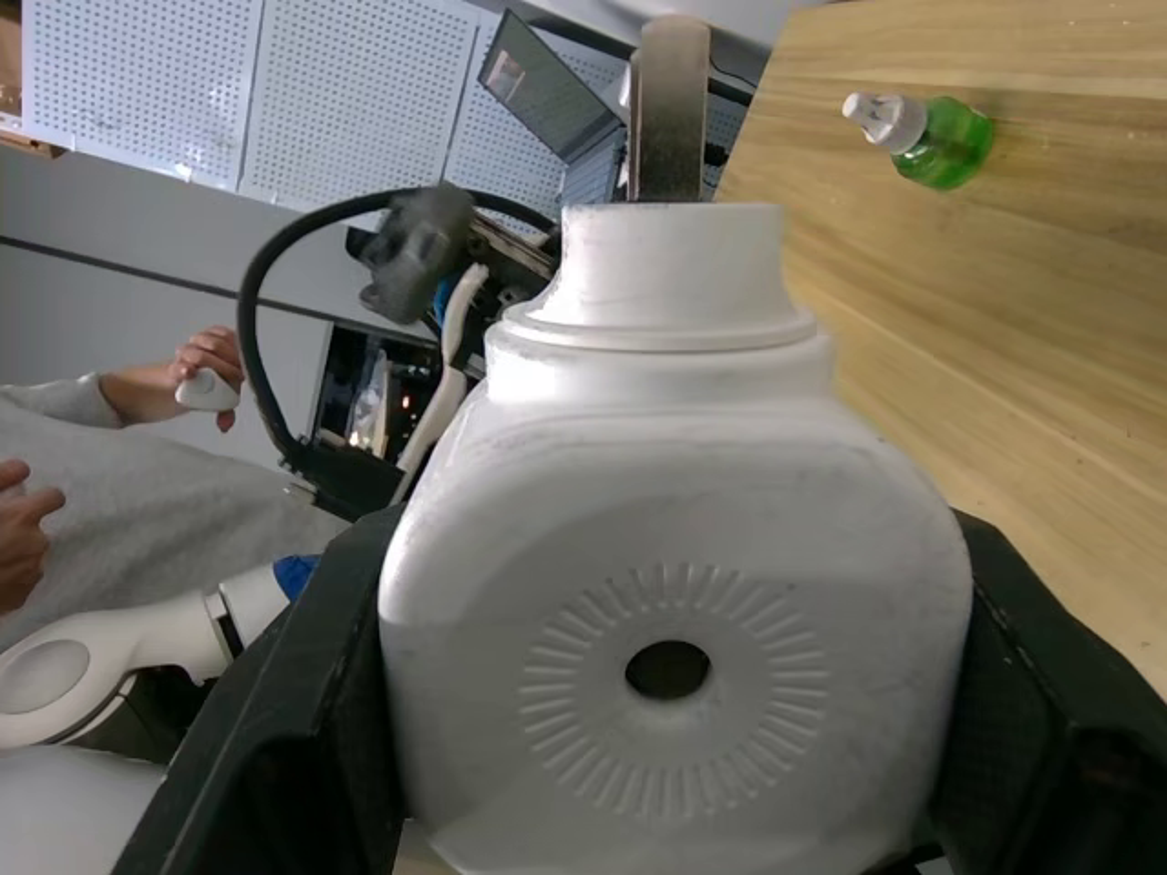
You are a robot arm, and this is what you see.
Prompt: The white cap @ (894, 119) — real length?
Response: 4.5 centimeters

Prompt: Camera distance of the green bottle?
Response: 37.8 centimeters

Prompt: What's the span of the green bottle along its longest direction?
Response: 8.1 centimeters

